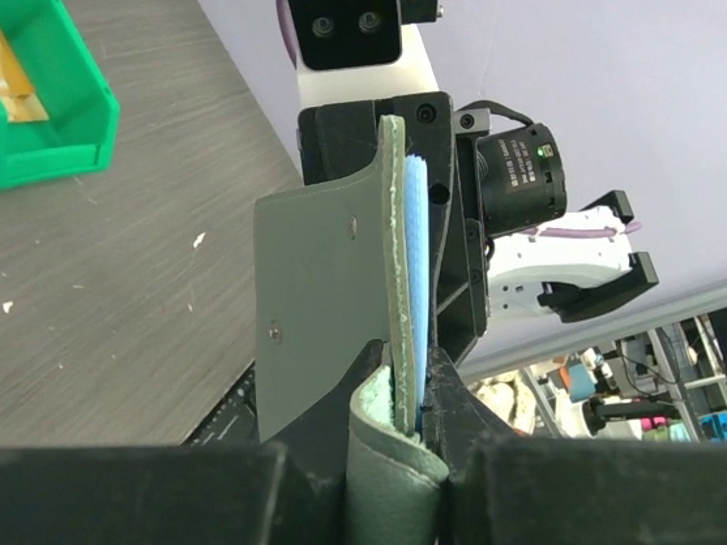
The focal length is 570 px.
how far away is pixel (551, 415) from pixel (529, 218)
a: 0.32 meters b: 1.35 meters c: 0.66 meters d: 2.77 meters
b: 1.35 meters
Is the separation between pixel (529, 218) and the camera under 0.2 meters?
a: No b: Yes
a: No
In three-dimensional space, how far apart are pixel (496, 429) and pixel (593, 282)?
a: 0.44 meters b: 0.76 meters
a: 0.44 meters
Estimate depth: pixel (496, 429).
a: 0.25 meters b: 0.08 meters c: 0.14 meters d: 0.05 meters
b: 0.08 meters
Tell me: pixel (675, 43) or pixel (593, 282), which is nearer the camera?
a: pixel (593, 282) b: pixel (675, 43)
a: pixel (593, 282)
